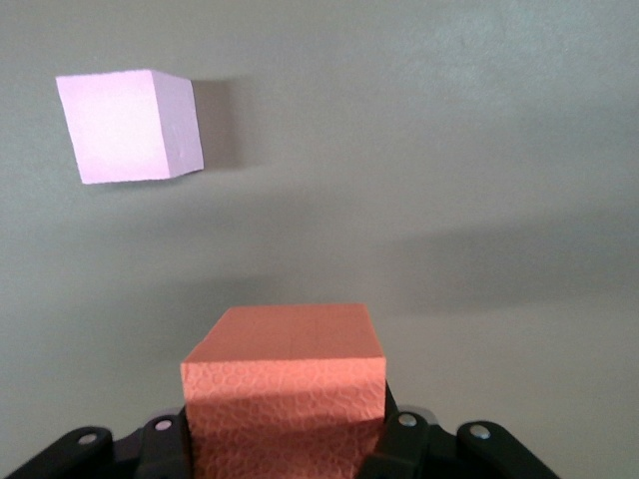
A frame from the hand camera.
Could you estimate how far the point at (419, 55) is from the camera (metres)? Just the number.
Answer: 0.258
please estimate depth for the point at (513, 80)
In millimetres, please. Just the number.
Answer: 257
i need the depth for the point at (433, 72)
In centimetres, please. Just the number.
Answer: 26.0
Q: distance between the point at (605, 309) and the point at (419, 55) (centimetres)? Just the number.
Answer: 23.6
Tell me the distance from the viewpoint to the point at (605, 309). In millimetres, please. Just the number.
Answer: 293
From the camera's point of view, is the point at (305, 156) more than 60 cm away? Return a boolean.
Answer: False
